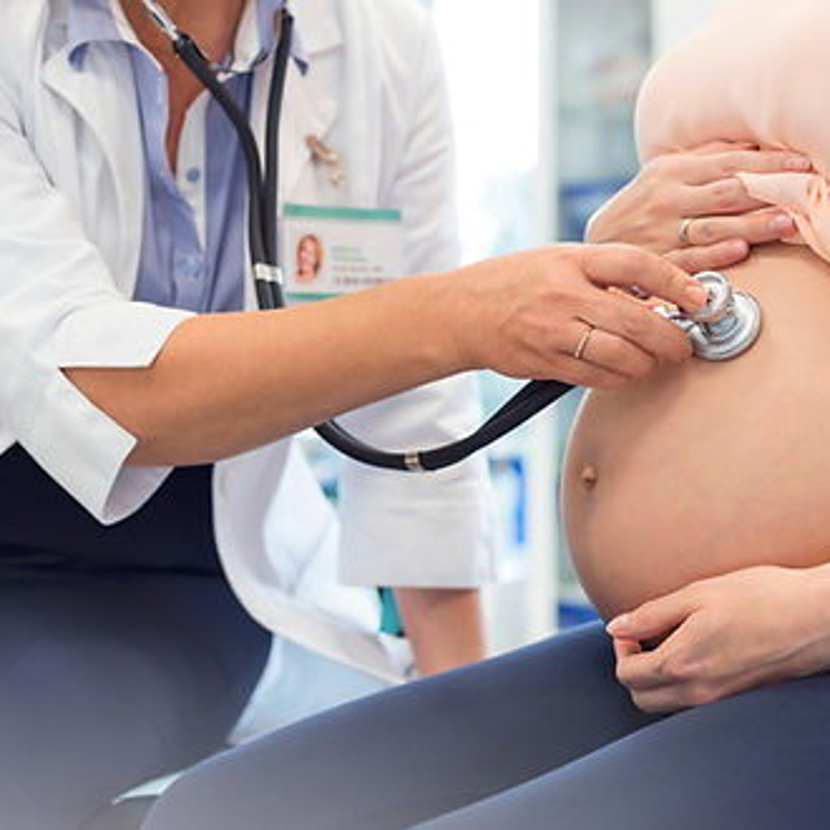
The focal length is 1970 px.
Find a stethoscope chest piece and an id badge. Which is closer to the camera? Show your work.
Stethoscope chest piece: at (720, 320), depth ≈ 112.4 cm
Id badge: at (338, 250), depth ≈ 147.5 cm
Compare the depths: 112.4 < 147.5
Answer: stethoscope chest piece
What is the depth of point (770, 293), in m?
1.152
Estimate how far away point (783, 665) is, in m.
1.066
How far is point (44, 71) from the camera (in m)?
1.329
